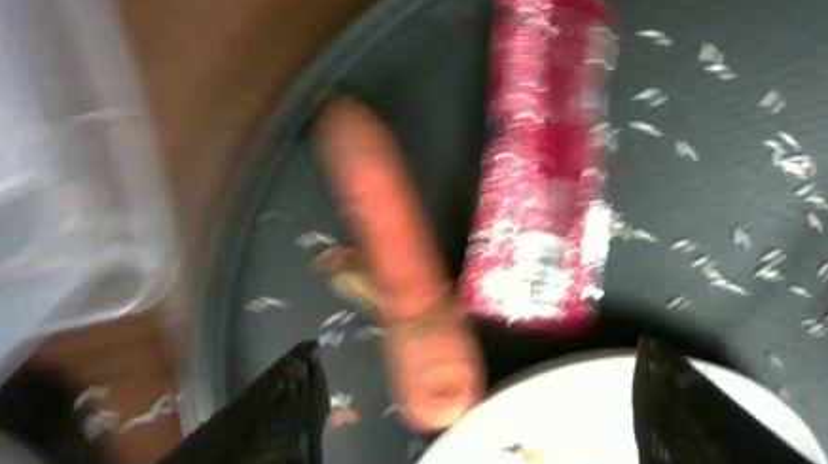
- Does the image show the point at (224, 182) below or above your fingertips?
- above
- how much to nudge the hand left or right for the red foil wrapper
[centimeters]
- 1.9 cm right
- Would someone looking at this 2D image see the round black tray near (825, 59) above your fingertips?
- yes
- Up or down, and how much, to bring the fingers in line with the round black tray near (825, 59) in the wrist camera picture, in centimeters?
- 0.4 cm up
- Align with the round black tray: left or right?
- right
